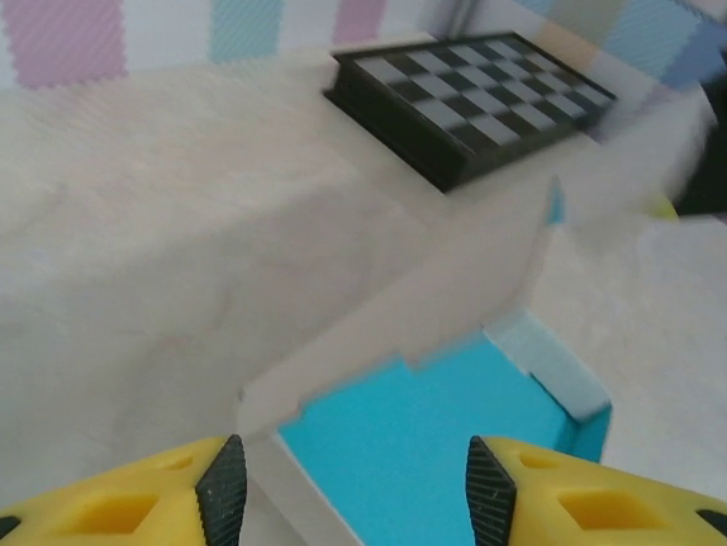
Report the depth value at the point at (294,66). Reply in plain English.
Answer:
The z-distance from the camera to the point at (294,66) is 0.543 meters.
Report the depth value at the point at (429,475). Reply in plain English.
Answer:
The z-distance from the camera to the point at (429,475) is 0.247 meters.
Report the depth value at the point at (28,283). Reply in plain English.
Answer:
The z-distance from the camera to the point at (28,283) is 0.275 meters.
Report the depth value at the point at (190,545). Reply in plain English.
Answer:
The z-distance from the camera to the point at (190,545) is 0.065 meters.
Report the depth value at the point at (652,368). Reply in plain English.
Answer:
The z-distance from the camera to the point at (652,368) is 0.374 meters.
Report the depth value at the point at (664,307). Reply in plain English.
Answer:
The z-distance from the camera to the point at (664,307) is 0.433 meters.
